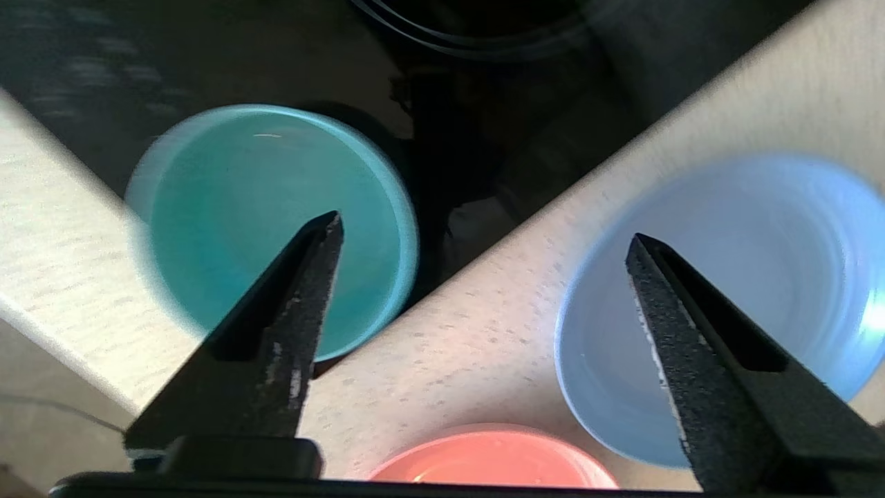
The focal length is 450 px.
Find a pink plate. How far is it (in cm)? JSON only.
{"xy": [494, 463], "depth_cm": 30.0}
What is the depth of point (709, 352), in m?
0.082
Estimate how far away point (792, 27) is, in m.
0.228
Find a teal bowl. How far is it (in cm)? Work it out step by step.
Pixel: (228, 208)
Endpoints: (124, 196), (418, 259)
Size in pixels = sqrt((418 - 124)^2 + (259 - 196)^2) = 301 px
True size: about 15.5 cm
Depth = focal length * true size / size in pixels = 450 * 15.5 / 301 = 23.2 cm
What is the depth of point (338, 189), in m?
0.236
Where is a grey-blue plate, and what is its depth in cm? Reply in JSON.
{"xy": [747, 277], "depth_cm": 27.0}
